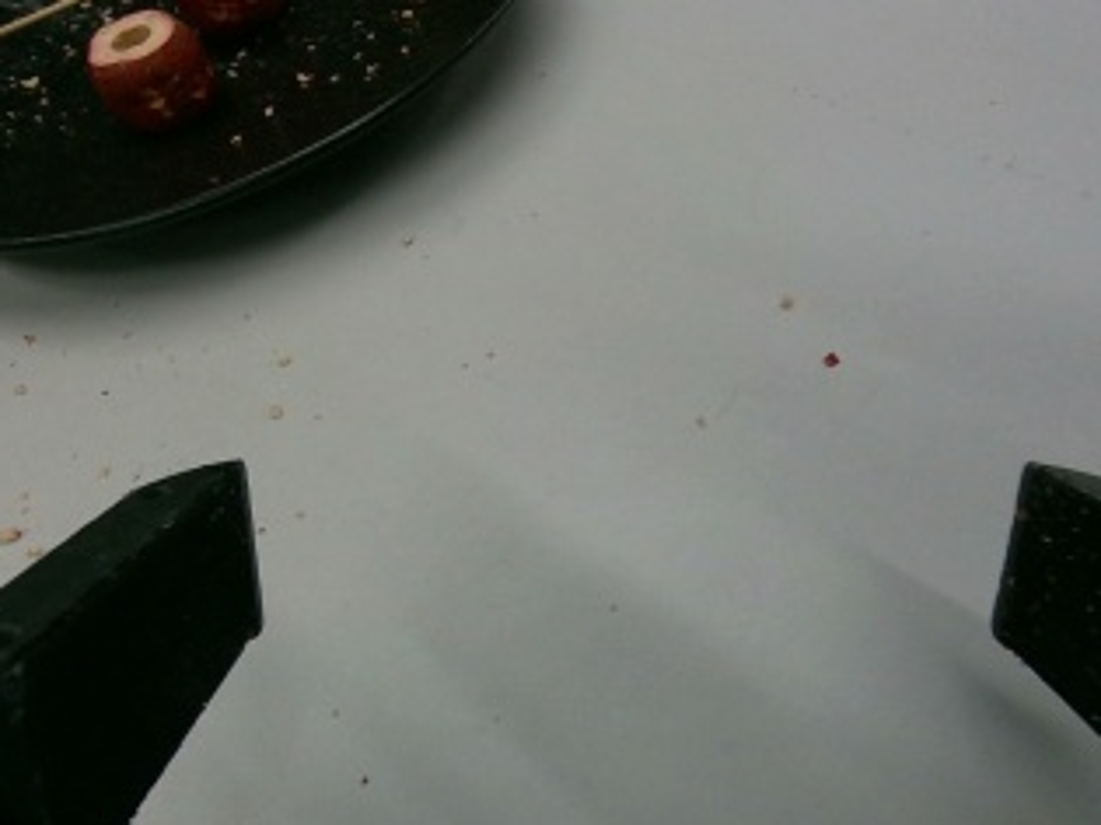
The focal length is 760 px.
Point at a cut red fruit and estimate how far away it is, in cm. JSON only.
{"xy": [152, 75], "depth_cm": 18.9}
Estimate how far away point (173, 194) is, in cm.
16.3
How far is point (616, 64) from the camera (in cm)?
19.7
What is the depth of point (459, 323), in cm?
15.6
